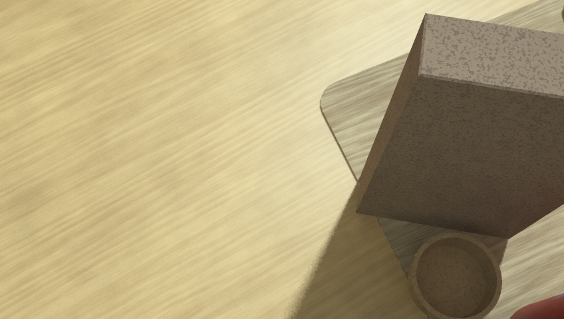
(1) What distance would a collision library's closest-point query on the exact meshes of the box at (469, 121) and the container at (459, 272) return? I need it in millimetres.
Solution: 7 millimetres
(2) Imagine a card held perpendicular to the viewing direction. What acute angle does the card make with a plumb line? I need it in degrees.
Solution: 70°
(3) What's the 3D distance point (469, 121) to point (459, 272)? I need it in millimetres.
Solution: 155 millimetres
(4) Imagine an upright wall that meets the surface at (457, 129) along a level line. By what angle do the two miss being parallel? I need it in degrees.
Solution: 0°
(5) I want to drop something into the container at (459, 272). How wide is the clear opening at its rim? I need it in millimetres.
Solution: 46 millimetres
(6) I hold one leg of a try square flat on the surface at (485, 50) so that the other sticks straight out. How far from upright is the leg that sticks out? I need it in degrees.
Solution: 0°
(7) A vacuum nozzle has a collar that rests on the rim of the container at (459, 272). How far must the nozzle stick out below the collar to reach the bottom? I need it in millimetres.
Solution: 16 millimetres
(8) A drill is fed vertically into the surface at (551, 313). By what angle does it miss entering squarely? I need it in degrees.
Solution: 90°
